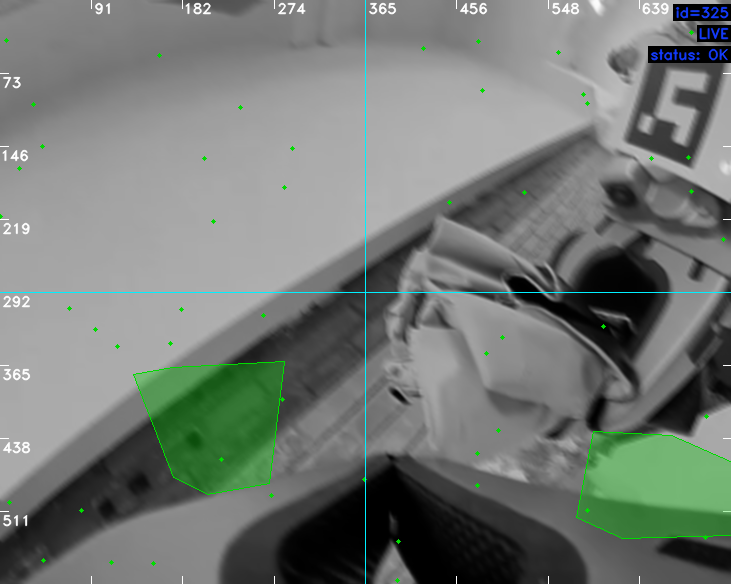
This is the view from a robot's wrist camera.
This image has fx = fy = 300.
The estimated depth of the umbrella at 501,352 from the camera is 3.8 inches.
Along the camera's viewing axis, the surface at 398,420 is 19.4 inches out.
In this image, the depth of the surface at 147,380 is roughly 13.5 inches.
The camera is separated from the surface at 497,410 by 3.8 inches.
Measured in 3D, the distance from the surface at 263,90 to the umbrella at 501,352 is 47.5 inches.
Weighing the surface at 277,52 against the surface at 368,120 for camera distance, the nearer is the surface at 368,120.
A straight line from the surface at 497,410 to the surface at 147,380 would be 16.6 inches long.
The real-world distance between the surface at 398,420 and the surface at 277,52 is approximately 69.0 inches.
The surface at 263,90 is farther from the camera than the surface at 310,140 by 7.5 inches.
